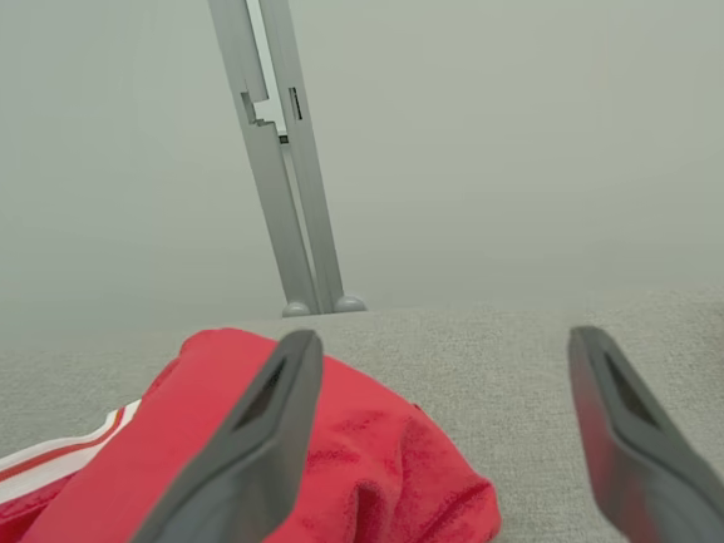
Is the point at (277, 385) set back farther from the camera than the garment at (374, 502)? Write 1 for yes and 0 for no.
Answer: 0
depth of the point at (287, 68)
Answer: 27.4 inches from the camera.
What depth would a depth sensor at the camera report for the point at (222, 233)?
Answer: 30.9 inches from the camera.
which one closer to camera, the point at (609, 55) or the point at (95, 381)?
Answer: The point at (95, 381) is closer to the camera.
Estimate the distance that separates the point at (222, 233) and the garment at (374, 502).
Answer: ~24.2 inches
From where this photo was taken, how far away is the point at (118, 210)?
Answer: It's roughly 31.1 inches from the lens.
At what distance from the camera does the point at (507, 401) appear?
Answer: It's about 13.0 inches away.
